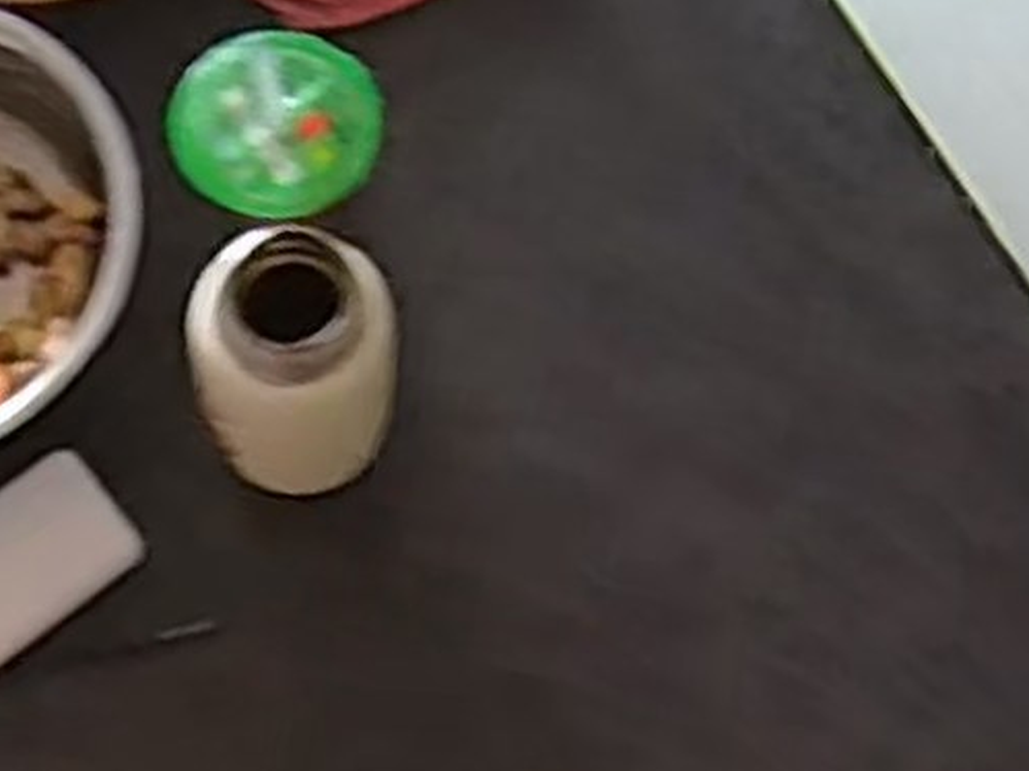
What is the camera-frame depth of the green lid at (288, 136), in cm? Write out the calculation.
Opposite edges: (164, 124), (386, 124)
Real span across the line of sight ≈ 10.1 cm
Apparent span = 386 - 164 = 222 px
Focal length ≈ 1650 px
Distance = focal length × real span / apparent span = 1650 × 10.1 / 222 = 75.1 cm
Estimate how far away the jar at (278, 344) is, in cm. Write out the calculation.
Opposite edges: (294, 224), (295, 498)
Real span across the line of sight ≈ 11.7 cm
Apparent span = √((295 - 294)² + (498 - 224)²) = 274 px
Distance = focal length × real span / apparent span = 1650 × 11.7 / 274 = 70.5 cm
